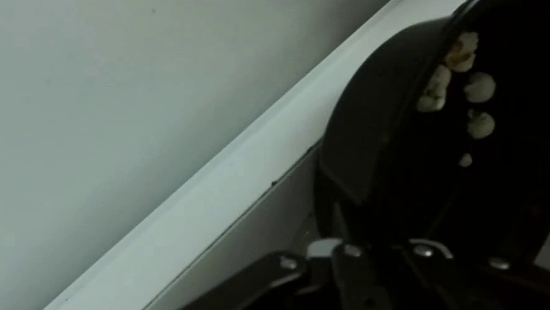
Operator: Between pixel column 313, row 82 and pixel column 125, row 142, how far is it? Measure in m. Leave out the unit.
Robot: 0.104
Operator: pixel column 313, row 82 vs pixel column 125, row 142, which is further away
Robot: pixel column 313, row 82
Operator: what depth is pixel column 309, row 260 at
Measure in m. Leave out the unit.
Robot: 0.127
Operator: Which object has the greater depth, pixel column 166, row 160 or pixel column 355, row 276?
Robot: pixel column 166, row 160
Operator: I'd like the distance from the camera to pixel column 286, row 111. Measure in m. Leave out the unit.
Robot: 0.243
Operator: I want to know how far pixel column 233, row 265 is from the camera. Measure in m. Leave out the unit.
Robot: 0.217
